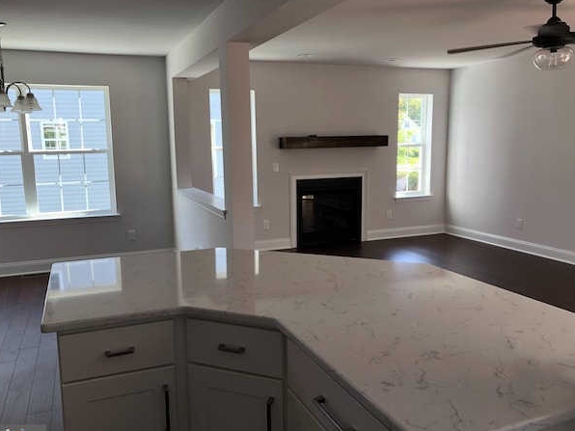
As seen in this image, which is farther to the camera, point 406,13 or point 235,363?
point 406,13

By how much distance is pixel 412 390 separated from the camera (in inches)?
42.8

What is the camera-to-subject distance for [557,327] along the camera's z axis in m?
1.44

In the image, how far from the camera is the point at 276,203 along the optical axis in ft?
20.7

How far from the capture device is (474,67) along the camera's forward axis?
6.68 metres

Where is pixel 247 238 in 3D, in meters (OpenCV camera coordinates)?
(-0.30, 0.18, 3.76)

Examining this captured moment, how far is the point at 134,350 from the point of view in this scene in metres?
1.64

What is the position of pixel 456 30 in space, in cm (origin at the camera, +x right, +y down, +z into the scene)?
(150, -165, 444)

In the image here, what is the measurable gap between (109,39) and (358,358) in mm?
4400

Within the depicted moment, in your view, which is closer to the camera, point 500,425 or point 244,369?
point 500,425

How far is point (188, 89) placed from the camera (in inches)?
221

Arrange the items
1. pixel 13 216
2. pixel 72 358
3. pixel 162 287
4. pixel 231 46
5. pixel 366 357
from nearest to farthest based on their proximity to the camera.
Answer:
1. pixel 366 357
2. pixel 72 358
3. pixel 162 287
4. pixel 231 46
5. pixel 13 216

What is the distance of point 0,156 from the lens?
5.28 m

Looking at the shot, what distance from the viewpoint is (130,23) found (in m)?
4.09

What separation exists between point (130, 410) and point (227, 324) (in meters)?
0.45

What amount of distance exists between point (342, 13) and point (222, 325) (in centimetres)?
293

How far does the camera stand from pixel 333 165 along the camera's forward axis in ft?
21.6

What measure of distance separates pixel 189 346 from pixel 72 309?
0.41 meters

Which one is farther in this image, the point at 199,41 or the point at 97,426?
the point at 199,41

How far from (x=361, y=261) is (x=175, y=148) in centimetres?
384

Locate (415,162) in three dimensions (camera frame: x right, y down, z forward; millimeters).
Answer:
(1865, -774, 7272)

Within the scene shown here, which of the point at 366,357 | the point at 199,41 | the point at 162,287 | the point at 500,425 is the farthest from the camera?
the point at 199,41

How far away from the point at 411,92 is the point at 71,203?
183 inches
